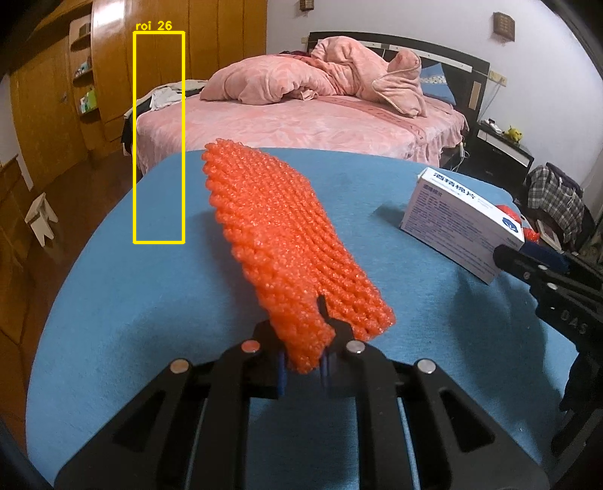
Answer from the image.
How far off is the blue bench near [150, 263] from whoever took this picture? 16.0 centimetres
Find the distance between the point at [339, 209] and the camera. 21.4 centimetres
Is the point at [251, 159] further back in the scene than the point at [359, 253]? Nope
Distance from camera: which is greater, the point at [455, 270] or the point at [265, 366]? The point at [455, 270]
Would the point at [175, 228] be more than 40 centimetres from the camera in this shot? Nope
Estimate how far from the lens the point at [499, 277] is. 16.2 centimetres
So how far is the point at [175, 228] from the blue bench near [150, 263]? 4.3 centimetres
